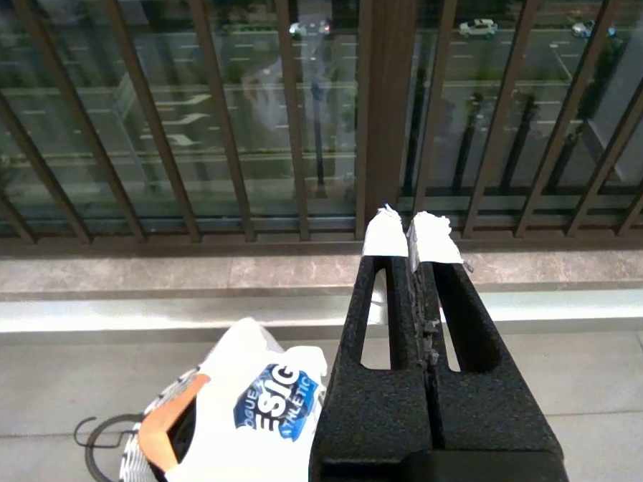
- How much depth separates the white garment at (250, 423) from the spot at pixel (90, 271), in centimeters? A rough figure will do.
- 38cm.
- Please report how much more distance separates the camera from the floor tiles at (608, 373) than from the spot at pixel (451, 89). Report lengths in centimeters. A rough figure will do.
- 35cm.
- i need the depth for the spot at pixel (158, 152)
Report lengths in centimeters. A rough figure will do.
- 94cm.
- i need the depth for the spot at pixel (412, 89)
Report lengths in centimeters. A rough figure will do.
- 82cm.
